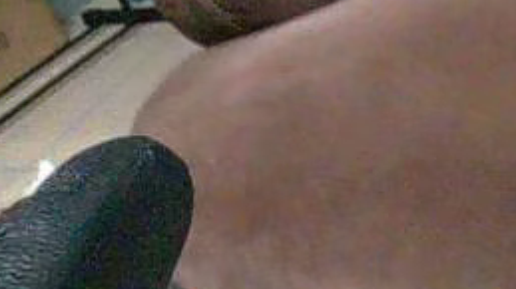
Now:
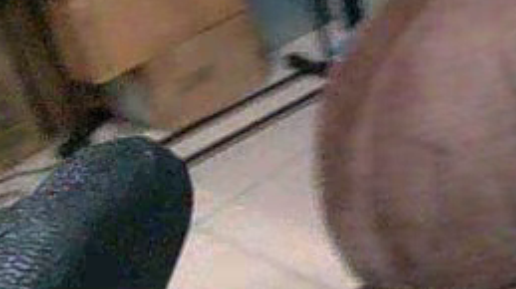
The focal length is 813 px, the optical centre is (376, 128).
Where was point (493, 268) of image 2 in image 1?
out of view
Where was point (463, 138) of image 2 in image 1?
out of view
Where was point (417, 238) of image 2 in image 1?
out of view
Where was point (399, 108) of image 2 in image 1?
out of view
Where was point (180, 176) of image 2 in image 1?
on the gripper
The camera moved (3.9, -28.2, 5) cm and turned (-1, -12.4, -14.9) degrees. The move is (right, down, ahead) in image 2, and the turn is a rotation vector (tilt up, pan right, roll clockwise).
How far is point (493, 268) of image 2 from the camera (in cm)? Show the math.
Same point in image 1: out of view, so can't triangulate
Estimated depth ≈ 75.1 cm
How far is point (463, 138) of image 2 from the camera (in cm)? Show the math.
Same point in image 1: out of view, so can't triangulate
Estimated depth ≈ 71.2 cm
